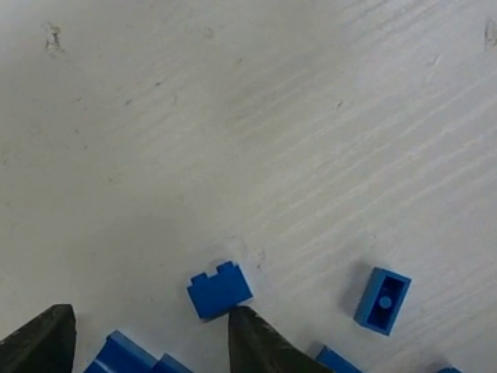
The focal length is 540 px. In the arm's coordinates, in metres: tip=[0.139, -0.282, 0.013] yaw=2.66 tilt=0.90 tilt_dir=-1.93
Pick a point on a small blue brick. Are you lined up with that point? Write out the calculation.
Small blue brick: at (214, 293)
Spot straight below the gripper: (163, 315)
Offset right in the picture ≈ 0.016 m
Offset up in the picture ≈ 0.007 m
Picture right, in the arm's axes = (cos(yaw), sin(yaw)) = (cos(2.66), sin(2.66)) = (-0.886, 0.463)
Picture up, in the arm's axes = (-sin(yaw), cos(yaw)) = (-0.463, -0.886)
Move = offset right * picture right + offset up * picture up = 0.016 * (-0.886, 0.463) + 0.007 * (-0.463, -0.886) = (-0.017, 0.001) m
Goal = tip + move = (0.139, -0.282) + (-0.017, 0.001) = (0.122, -0.281) m
Length of the move = sqrt((-0.017)^2 + 0.001^2) = 0.017 m
Lined up (within 0.02 m)? 0.017 < 0.02, so yes
